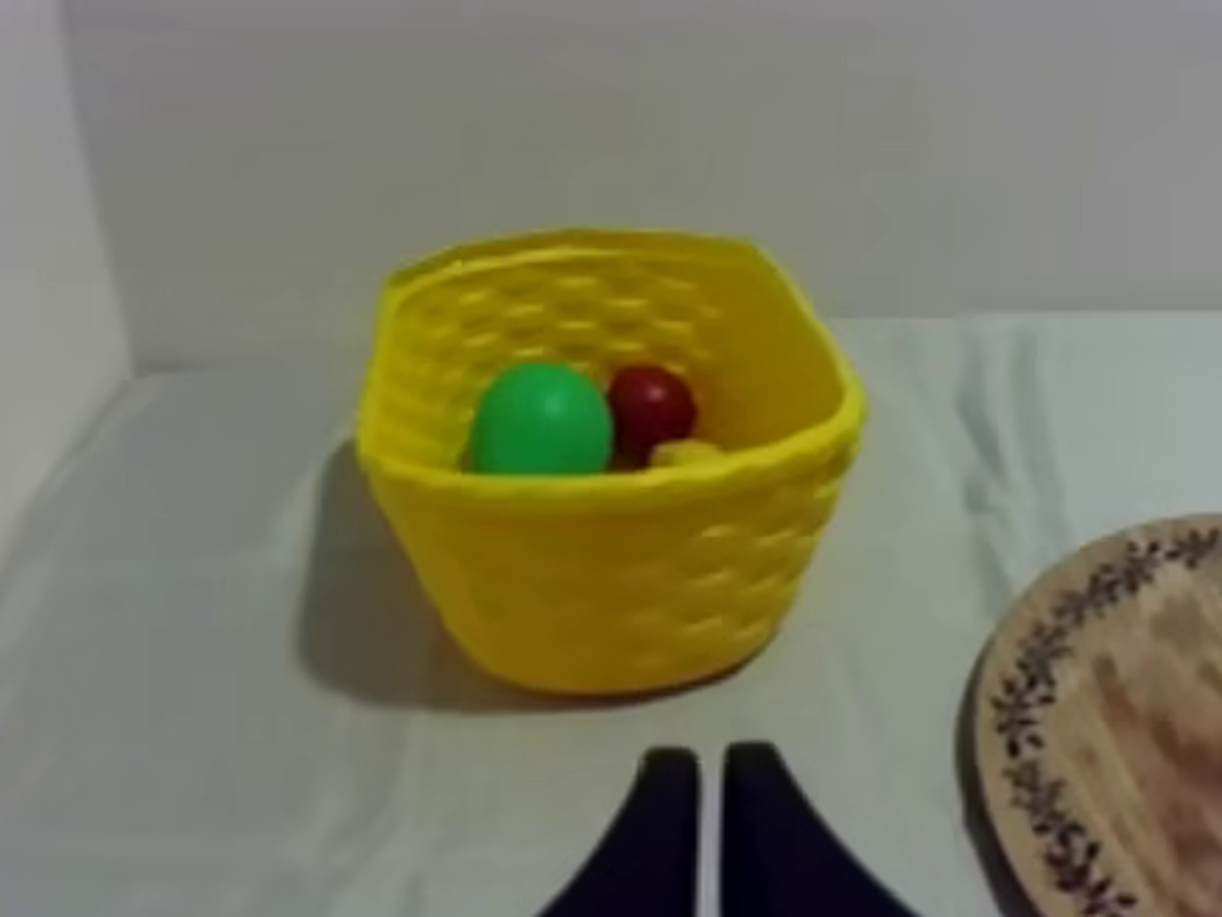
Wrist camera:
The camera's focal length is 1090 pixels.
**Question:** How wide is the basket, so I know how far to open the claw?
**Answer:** 18.2 cm.

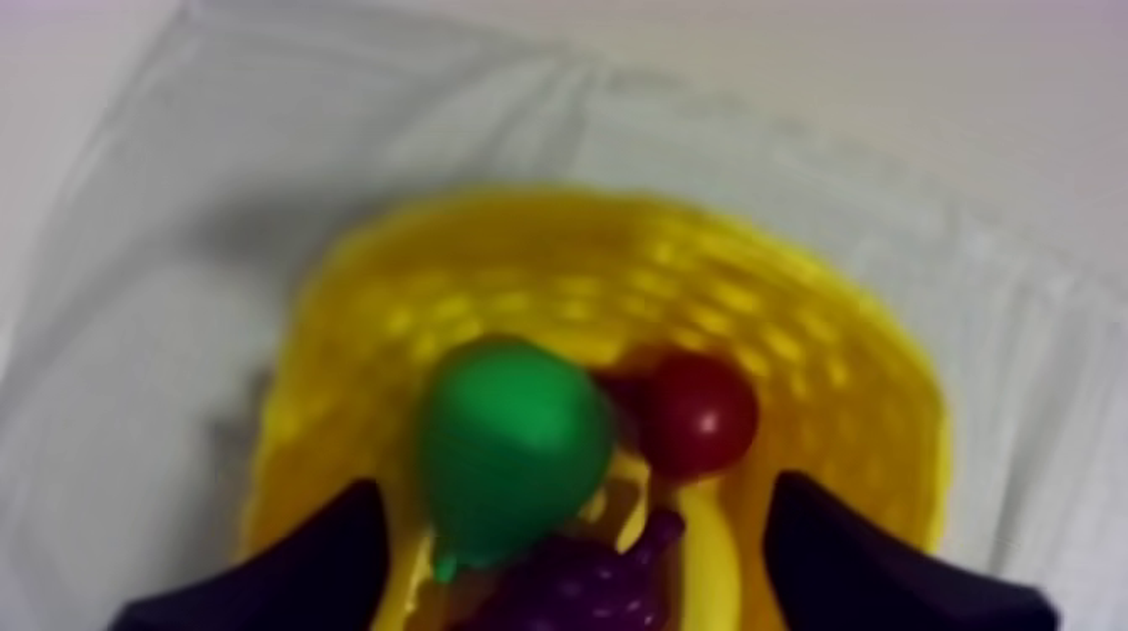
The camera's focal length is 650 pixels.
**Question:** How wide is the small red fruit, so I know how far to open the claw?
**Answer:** 4.5 cm.

